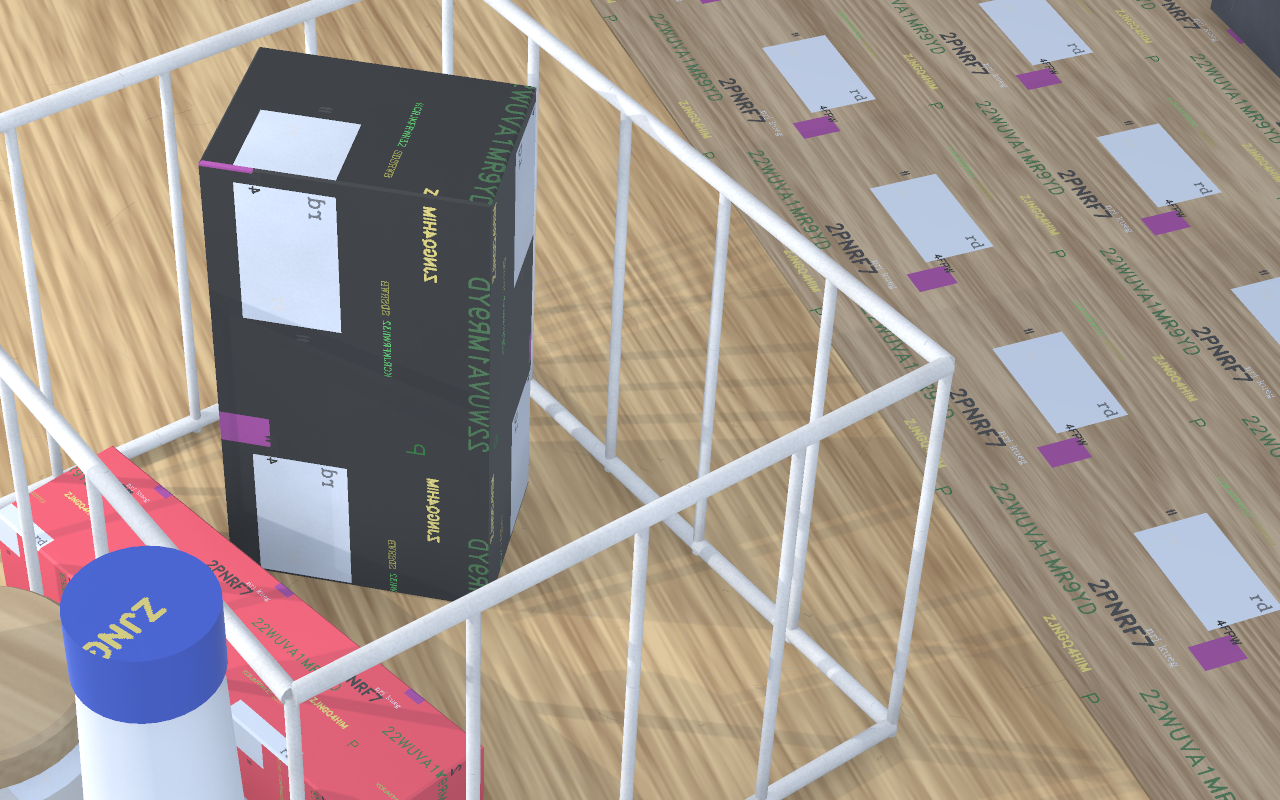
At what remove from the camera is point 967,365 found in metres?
2.08

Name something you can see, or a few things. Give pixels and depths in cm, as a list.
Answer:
- box [372, 319]: 84.6 cm

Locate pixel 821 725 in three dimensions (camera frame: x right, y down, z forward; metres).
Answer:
(0.060, 0.107, 0.890)

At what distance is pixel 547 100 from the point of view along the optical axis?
1144 mm

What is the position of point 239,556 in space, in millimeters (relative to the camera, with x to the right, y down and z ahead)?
(-130, 51, 881)

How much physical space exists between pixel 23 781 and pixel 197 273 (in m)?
0.35

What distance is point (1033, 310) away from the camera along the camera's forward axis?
83.91 inches

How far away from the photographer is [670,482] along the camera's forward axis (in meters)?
0.97

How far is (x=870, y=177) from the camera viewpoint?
2252mm

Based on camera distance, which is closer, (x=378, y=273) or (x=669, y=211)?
(x=378, y=273)

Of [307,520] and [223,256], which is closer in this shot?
[223,256]

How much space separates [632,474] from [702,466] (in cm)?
5.3

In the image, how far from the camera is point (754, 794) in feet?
2.82

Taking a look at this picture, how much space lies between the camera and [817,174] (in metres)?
2.25

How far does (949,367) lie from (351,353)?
196 millimetres

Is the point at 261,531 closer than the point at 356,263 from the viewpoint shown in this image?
No

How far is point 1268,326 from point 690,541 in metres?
1.28

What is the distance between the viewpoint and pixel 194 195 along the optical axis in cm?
108.6
